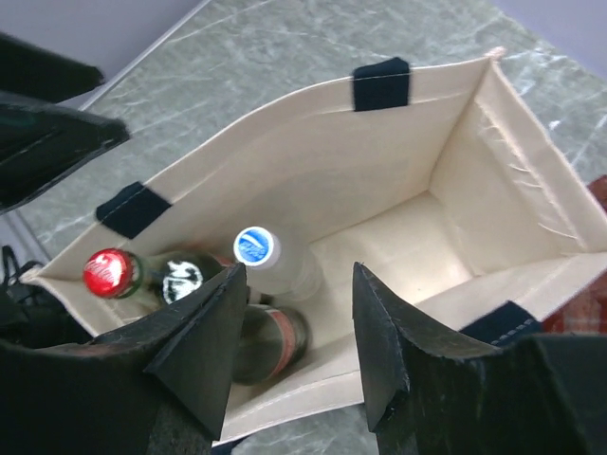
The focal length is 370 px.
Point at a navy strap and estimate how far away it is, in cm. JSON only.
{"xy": [136, 208], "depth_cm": 24.3}
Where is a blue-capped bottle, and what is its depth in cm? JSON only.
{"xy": [283, 269], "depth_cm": 30.0}
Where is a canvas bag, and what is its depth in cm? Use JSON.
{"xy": [470, 244], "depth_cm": 39.6}
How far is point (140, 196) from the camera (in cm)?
24.1
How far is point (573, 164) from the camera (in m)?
0.460
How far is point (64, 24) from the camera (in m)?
0.509
